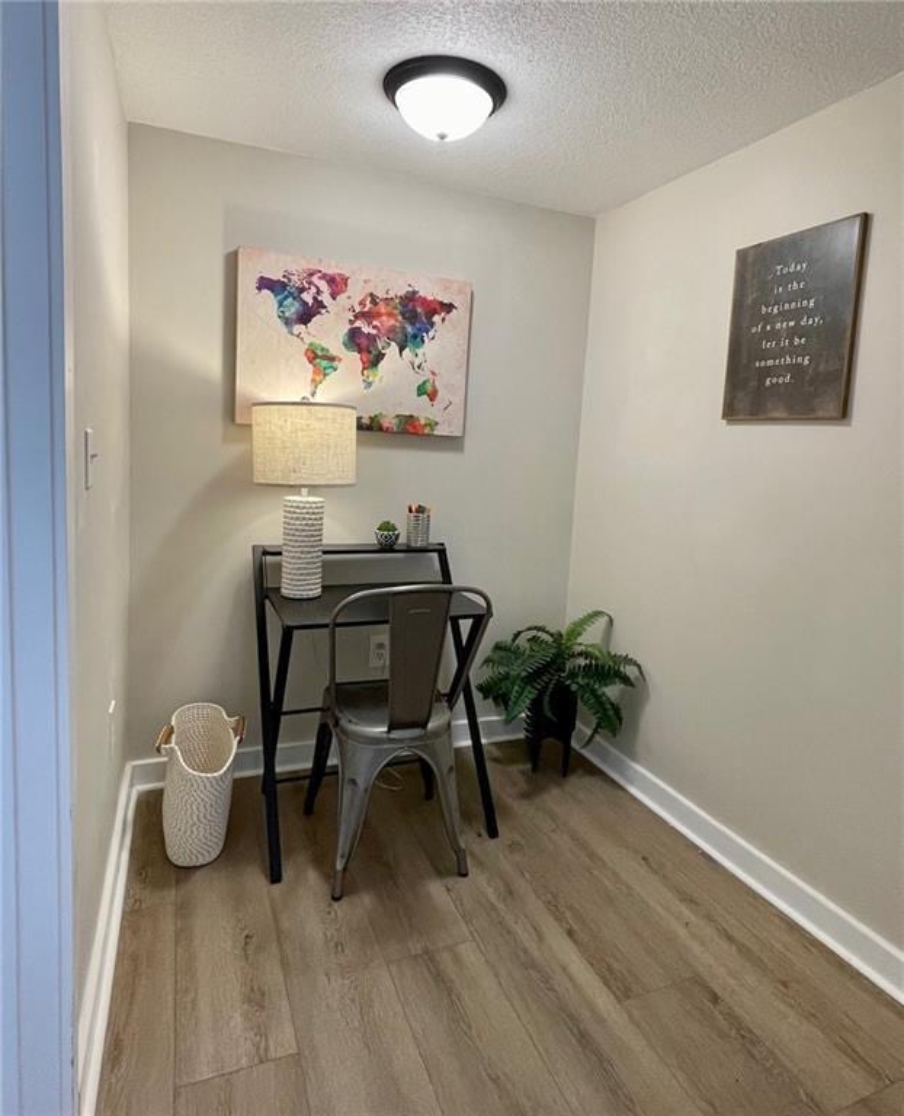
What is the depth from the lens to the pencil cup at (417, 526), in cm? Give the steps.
Edges: (417, 511), (417, 547)
Real size across the line of sight: about 13.1 cm
Size in pixels = 547 - 511 = 36 px
Focal length: about 670 px
Distance = focal length * real size / size in pixels = 670 * 13.1 / 36 = 243.8 cm
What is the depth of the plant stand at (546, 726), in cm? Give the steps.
Edges: (571, 690), (562, 775)
Real size across the line of sight: about 31.8 cm
Size in pixels = sqrt((571 - 562)^2 + (775 - 690)^2) = 85 px
Distance = focal length * real size / size in pixels = 670 * 31.8 / 85 = 250.7 cm
